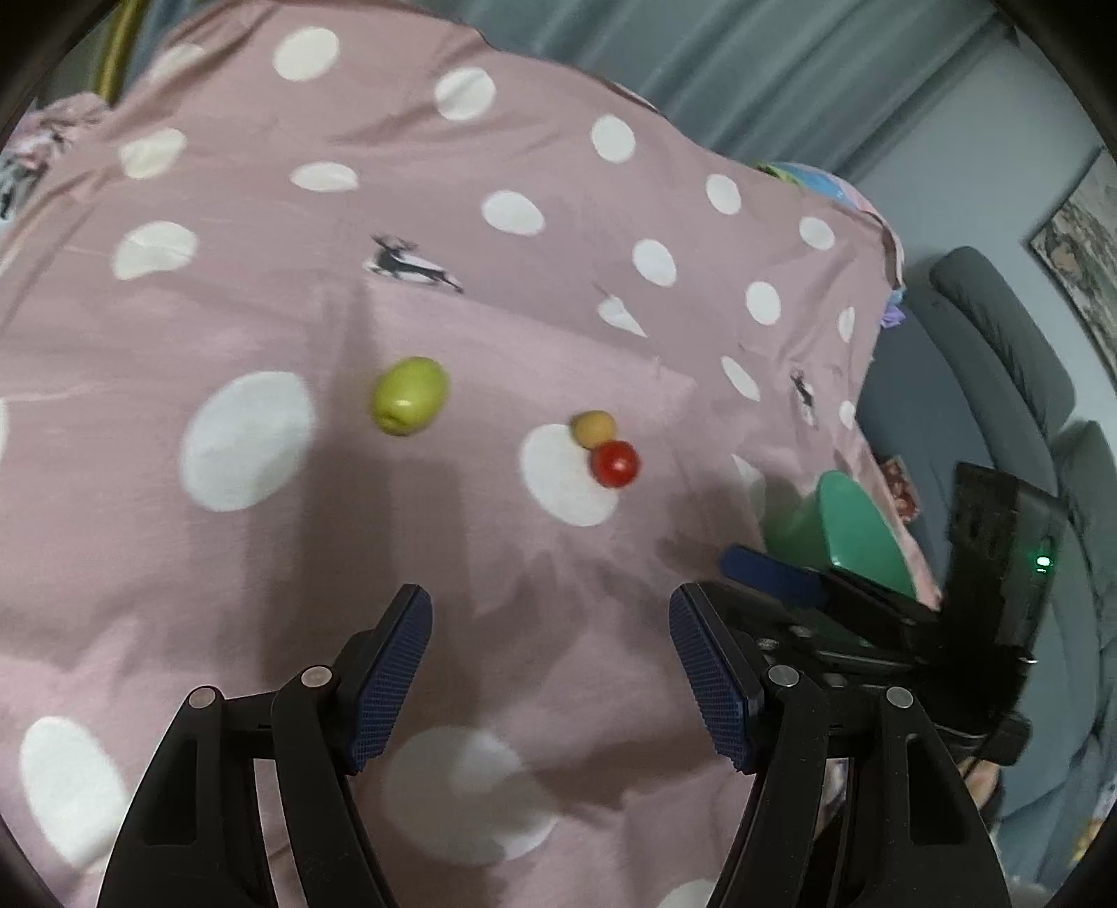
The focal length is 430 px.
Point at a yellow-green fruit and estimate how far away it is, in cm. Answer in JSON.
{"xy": [595, 427], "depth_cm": 27.0}
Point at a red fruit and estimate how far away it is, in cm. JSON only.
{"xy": [614, 462], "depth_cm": 26.1}
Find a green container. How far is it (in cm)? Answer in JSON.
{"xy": [801, 537], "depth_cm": 26.4}
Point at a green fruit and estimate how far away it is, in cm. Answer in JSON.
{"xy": [409, 395], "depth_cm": 19.8}
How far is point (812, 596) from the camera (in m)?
0.179
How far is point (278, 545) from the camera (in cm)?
13.2
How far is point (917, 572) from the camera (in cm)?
58.3
